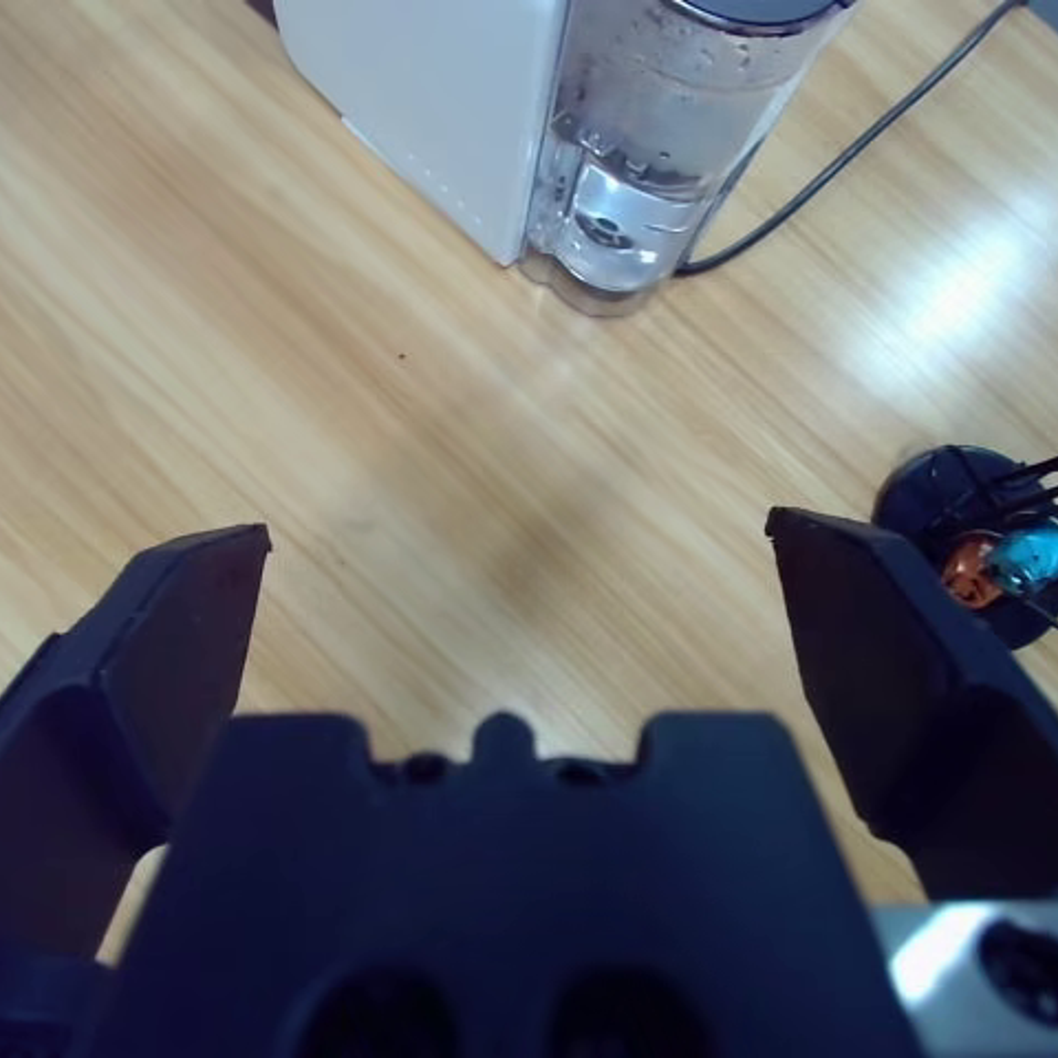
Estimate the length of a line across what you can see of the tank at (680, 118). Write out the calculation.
Physical span ≈ 8.5 cm
Opposite edges: (562, 39), (745, 162)
Span in the image = √((745 - 562)² + (162 - 39)²) = 220 px
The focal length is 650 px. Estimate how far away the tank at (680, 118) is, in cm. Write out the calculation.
Depth = focal length × physical span / span in the image = 650 × 8.5 / 220 = 25.1 cm
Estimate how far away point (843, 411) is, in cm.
35.8
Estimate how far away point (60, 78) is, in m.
0.347
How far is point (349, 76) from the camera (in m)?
0.322
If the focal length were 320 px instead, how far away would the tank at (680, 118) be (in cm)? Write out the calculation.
Depth = focal length × physical span / span in the image = 320 × 8.5 / 220 = 12.4 cm
